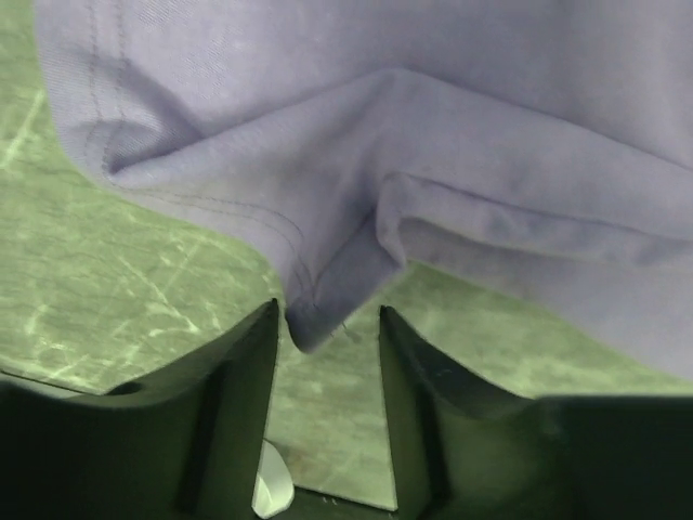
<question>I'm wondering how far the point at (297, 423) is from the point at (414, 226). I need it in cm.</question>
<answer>approximately 13.9 centimeters</answer>
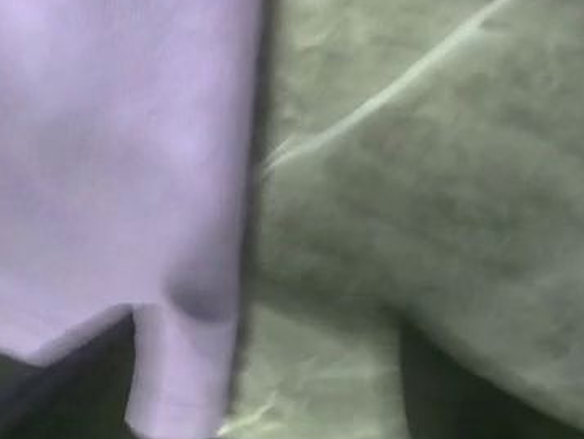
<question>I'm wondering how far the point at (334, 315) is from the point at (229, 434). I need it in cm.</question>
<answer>approximately 7.3 centimeters</answer>
